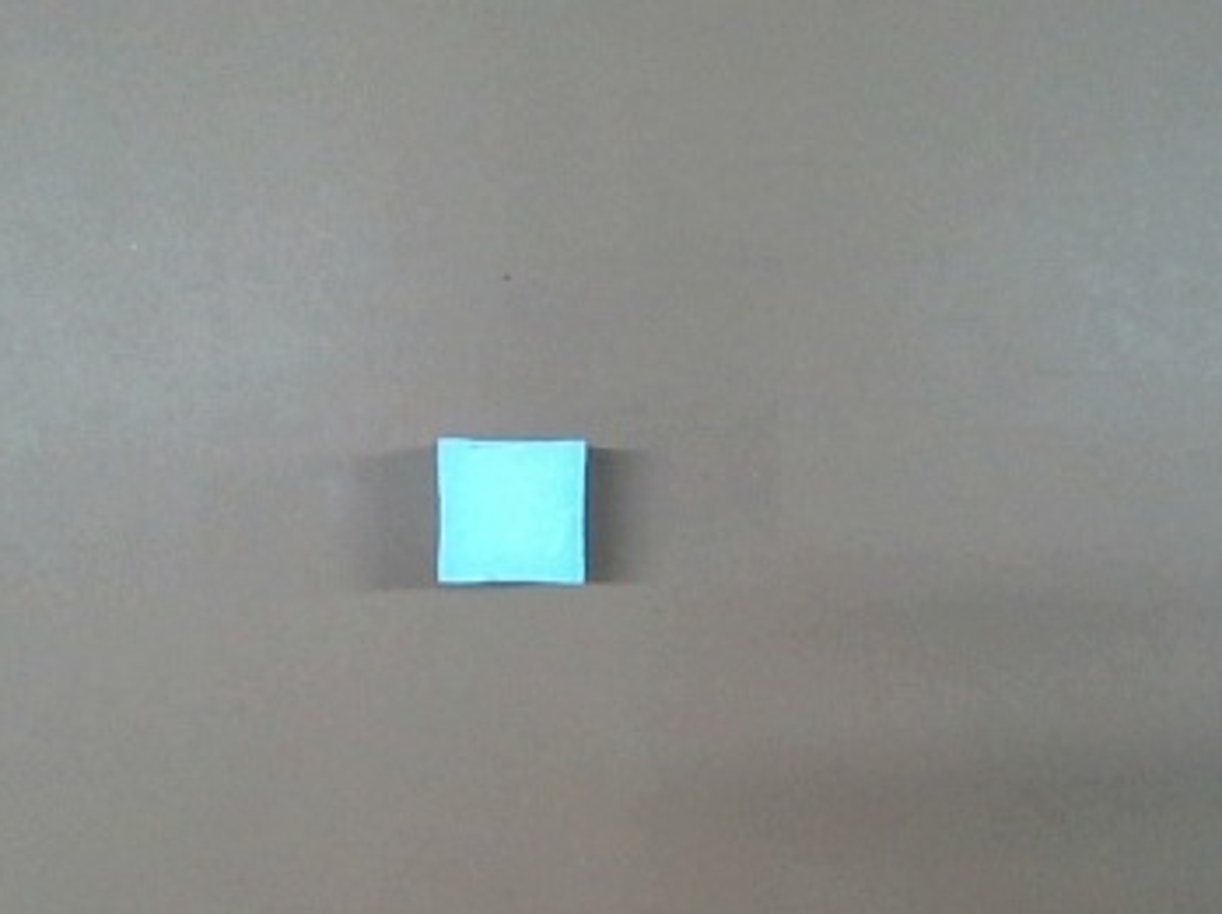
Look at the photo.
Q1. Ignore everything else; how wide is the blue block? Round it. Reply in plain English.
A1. I'd estimate 6 centimetres.

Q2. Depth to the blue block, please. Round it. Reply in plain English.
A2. Roughly 56 centimetres.

